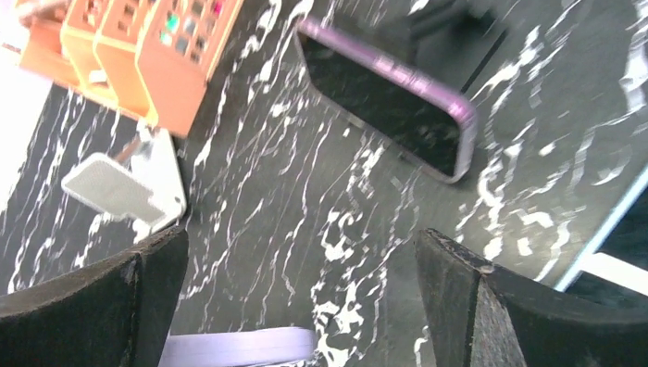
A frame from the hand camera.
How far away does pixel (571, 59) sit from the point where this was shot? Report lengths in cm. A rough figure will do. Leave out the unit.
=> 28
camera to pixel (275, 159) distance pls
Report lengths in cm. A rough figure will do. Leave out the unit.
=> 38
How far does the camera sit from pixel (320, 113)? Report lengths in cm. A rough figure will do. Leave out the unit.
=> 37
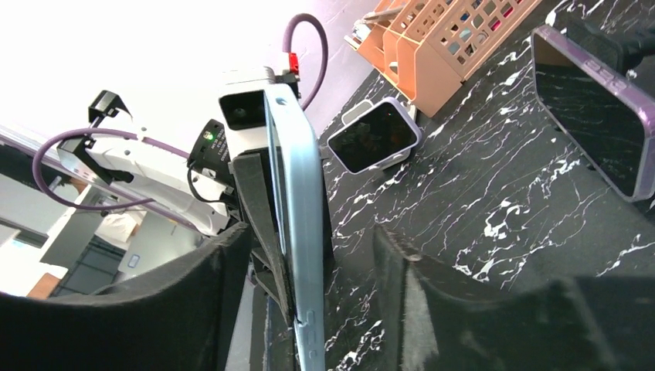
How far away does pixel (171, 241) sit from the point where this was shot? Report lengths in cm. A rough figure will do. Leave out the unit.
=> 115
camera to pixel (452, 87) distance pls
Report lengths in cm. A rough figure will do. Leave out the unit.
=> 48
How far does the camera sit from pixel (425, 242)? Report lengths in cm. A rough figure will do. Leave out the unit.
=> 38
